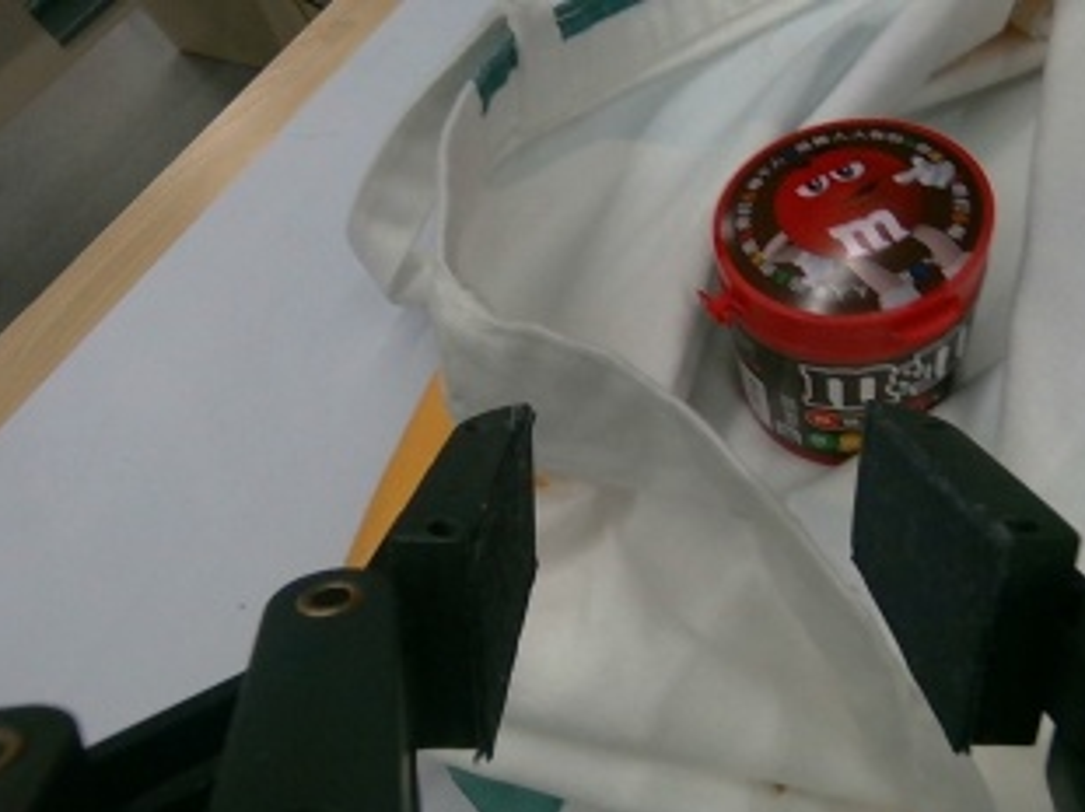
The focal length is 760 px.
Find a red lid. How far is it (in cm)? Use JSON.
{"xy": [852, 222], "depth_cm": 17.3}
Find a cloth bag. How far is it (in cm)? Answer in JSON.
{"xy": [719, 715], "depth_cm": 15.4}
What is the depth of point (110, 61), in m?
1.824
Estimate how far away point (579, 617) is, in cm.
16.7
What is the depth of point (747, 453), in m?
0.232
